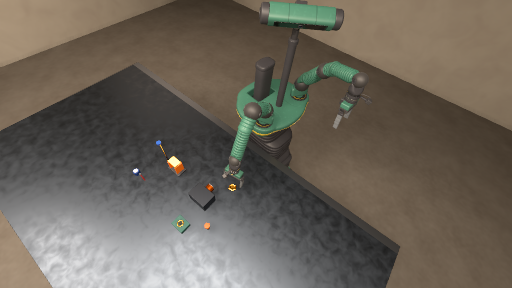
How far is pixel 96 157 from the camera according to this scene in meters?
1.580

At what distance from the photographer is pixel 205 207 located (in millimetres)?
1385

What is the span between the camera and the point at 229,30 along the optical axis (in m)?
4.246

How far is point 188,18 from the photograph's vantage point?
14.369ft

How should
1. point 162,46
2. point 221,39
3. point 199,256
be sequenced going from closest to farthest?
point 199,256
point 162,46
point 221,39

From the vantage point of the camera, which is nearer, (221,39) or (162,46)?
(162,46)

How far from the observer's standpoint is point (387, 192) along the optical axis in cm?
254.4

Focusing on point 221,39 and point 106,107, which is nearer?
point 106,107

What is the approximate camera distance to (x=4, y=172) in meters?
1.466

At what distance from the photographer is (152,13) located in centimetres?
438.2

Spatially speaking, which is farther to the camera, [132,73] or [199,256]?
[132,73]

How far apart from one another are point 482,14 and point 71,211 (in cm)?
467.5

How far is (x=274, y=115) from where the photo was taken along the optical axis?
1.553 metres

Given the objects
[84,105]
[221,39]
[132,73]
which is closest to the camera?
[84,105]

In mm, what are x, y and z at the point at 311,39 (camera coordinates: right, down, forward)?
(1085, -2044, 4290)

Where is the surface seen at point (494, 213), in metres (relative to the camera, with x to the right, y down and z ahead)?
(2.716, 0.792, 2.498)

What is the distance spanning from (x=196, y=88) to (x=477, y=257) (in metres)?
3.841

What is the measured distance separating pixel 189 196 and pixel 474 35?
4046 mm

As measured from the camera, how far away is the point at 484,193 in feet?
8.648

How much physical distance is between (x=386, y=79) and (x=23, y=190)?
461.9cm

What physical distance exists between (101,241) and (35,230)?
39.6 cm

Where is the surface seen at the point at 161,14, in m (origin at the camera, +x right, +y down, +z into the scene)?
(-1.890, -2.590, 4.387)

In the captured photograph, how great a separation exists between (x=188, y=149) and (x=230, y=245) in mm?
763
